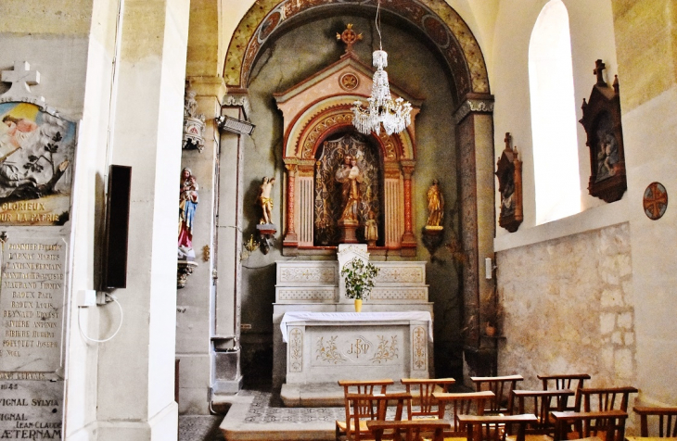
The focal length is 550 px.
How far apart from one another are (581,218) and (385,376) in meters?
3.43

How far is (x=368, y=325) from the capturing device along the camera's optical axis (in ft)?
24.6

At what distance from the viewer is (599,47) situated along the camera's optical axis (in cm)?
525

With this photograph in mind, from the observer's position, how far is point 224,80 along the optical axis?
819 centimetres

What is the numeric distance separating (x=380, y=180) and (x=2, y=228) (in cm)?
672

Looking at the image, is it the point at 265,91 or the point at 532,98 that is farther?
the point at 265,91

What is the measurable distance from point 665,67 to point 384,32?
6.17 meters

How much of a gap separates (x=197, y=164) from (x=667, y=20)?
547 cm

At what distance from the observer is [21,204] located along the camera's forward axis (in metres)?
3.33

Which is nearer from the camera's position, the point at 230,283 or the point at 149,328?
the point at 149,328

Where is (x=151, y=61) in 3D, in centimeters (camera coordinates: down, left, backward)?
(-114, 134, -398)

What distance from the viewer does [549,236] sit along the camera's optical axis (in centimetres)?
609

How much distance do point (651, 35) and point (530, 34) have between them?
9.05 feet

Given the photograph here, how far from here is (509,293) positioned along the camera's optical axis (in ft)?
24.2

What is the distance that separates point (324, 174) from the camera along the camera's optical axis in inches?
372

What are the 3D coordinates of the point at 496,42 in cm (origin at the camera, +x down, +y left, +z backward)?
(-263, -233, -817)

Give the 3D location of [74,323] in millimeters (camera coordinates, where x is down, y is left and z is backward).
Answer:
(624, 1592, -3340)

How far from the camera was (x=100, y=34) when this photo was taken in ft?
12.2

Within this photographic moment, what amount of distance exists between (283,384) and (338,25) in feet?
19.8

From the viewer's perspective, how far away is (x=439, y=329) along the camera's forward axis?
345 inches

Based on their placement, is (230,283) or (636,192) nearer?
(636,192)

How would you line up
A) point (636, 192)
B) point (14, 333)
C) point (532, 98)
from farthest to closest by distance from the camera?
point (532, 98) > point (636, 192) > point (14, 333)

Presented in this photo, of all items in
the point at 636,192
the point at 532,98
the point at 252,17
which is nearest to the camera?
the point at 636,192
